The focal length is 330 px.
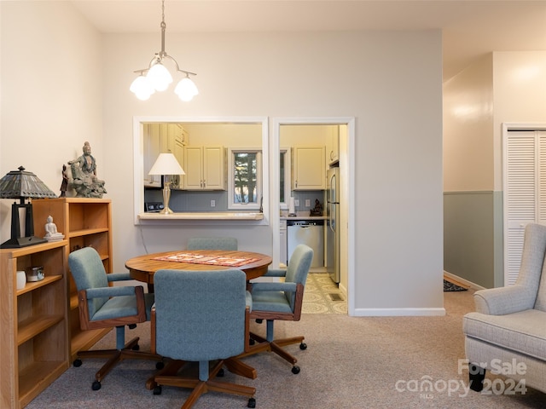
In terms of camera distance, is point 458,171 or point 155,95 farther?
point 458,171

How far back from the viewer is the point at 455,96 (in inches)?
190

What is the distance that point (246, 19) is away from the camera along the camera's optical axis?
3137 millimetres

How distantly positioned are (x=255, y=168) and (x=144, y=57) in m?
2.84

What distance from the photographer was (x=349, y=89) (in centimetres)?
338

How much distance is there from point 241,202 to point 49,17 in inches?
149

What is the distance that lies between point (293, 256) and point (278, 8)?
2.20 meters

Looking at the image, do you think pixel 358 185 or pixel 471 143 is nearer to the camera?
pixel 358 185

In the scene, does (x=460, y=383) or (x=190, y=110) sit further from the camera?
(x=190, y=110)

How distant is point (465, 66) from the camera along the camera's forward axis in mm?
4359

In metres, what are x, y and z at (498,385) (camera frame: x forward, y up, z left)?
(2.11, -1.15, -1.44)

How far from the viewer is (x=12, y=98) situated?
217 cm

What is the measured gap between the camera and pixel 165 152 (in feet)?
14.8

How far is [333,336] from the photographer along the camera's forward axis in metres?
2.88

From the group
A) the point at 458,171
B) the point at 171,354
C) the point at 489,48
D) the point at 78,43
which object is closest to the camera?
the point at 171,354

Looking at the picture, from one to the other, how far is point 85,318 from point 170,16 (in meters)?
2.66

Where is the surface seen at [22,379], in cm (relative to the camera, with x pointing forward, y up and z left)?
(208, -110, 157)

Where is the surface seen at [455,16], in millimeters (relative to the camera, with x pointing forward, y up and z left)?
(3113, 1766, -1718)

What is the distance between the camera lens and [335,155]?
4570 millimetres

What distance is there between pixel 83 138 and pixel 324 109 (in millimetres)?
2316

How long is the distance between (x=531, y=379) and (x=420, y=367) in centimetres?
68

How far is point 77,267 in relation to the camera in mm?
2066

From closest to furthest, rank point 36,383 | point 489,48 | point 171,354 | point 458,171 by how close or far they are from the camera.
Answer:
1. point 171,354
2. point 36,383
3. point 489,48
4. point 458,171
